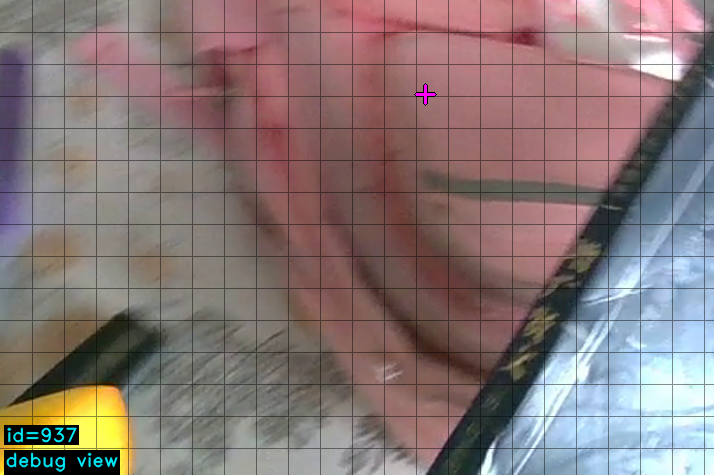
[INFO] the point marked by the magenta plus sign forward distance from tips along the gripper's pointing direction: 0.220 m.
